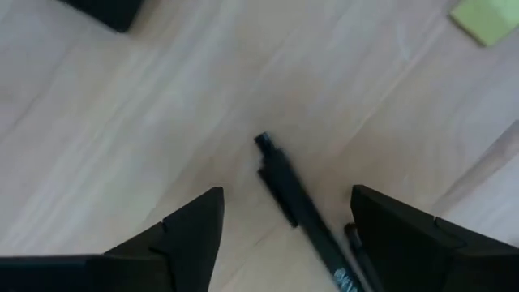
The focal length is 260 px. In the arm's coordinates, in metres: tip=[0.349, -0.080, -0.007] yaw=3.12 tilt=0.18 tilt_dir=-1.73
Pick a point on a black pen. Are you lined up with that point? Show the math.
Black pen: pixel (304, 210)
Where the gripper would land: (285, 195)
Gap right in the picture: about 0.007 m
Gap up in the picture: about -0.005 m
Picture right, in the arm's axes = (cos(yaw), sin(yaw)) = (cos(3.12), sin(3.12)) = (-1.000, 0.022)
Picture up, in the arm's axes = (-sin(yaw), cos(yaw)) = (-0.022, -1.000)
Move = gap right * picture right + gap up * picture up = 0.007 * (-1.000, 0.022) + (-0.005) * (-0.022, -1.000) = (-0.007, 0.005) m
Goal = tip + move = (0.349, -0.080) + (-0.007, 0.005) = (0.342, -0.075) m
Length of the move = sqrt((-0.007)^2 + 0.005^2) = 0.009 m
Lined up (within 0.02 m)? 0.009 < 0.02, so yes
